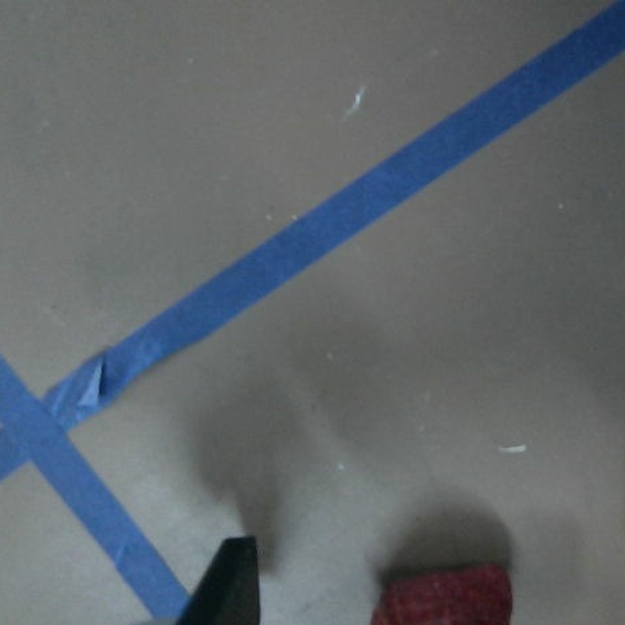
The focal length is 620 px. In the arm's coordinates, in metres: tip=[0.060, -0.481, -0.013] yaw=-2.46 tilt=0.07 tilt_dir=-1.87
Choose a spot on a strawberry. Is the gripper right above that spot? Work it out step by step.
Strawberry: at (462, 606)
Going straight down, the gripper lands at: (443, 548)
Offset right in the picture ~ 0.001 m
Offset up in the picture ~ -0.001 m
Picture right, in the arm's axes = (cos(yaw), sin(yaw)) = (cos(-2.46), sin(-2.46)) = (-0.777, -0.630)
Picture up, in the arm's axes = (-sin(yaw), cos(yaw)) = (0.630, -0.777)
Move = offset right * picture right + offset up * picture up = 0.001 * (-0.777, -0.630) + (-0.001) * (0.630, -0.777) = (-0.001, 0.000) m
Target = tip + move = (0.060, -0.481) + (-0.001, 0.000) = (0.059, -0.481) m
Length of the move = sqrt((-0.001)**2 + 0.000**2) = 0.001 m
Lined up (within 0.02 m)? 0.001 < 0.02, so yes
